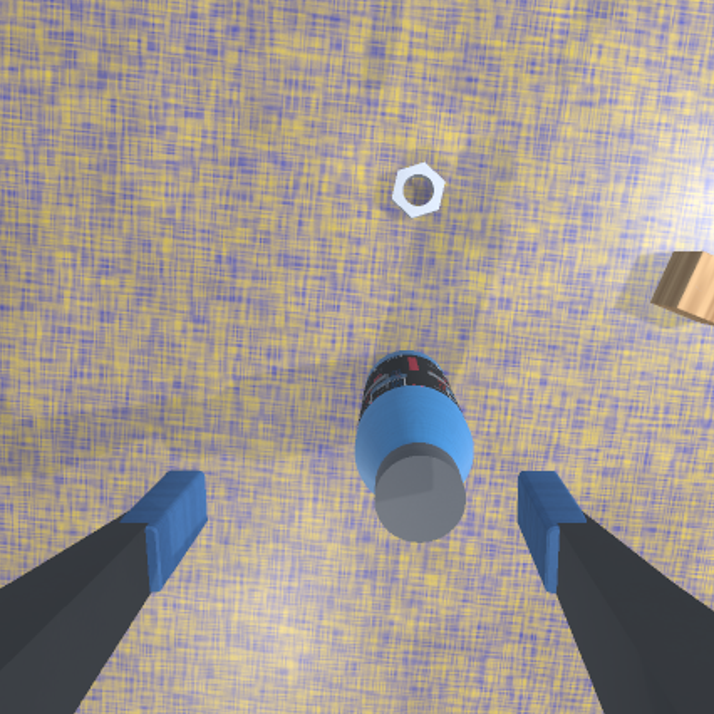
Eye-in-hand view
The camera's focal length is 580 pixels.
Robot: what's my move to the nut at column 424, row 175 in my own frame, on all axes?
0.9 inches to the right; 3.9 inches up; 6.7 inches forward
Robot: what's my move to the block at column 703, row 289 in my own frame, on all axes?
6.5 inches to the right; 1.6 inches up; 6.1 inches forward
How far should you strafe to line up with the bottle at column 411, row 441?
0.6 inches to the right
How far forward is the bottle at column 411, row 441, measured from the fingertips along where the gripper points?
~2.0 inches
